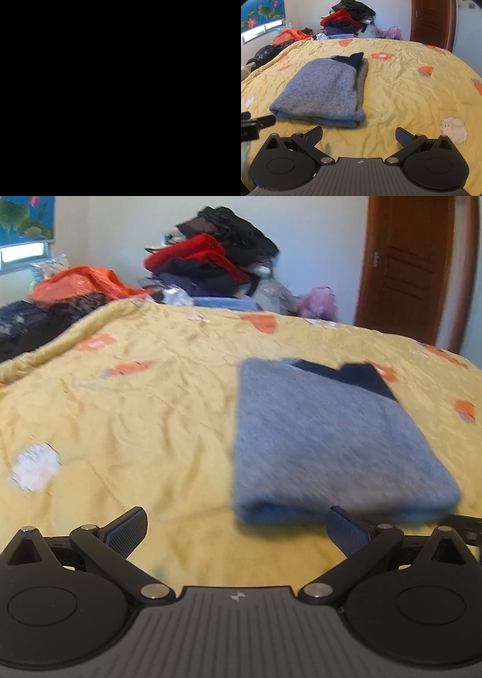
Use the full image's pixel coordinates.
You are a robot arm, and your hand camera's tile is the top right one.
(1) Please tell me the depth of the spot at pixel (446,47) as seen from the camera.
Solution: about 1.782 m
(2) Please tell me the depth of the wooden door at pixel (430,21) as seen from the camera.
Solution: about 1.552 m
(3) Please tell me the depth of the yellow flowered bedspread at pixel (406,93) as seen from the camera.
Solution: about 0.241 m
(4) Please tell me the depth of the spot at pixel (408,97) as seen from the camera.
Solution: about 0.231 m
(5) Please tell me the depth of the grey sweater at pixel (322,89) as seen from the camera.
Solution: about 0.214 m
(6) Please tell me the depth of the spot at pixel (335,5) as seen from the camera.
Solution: about 1.502 m
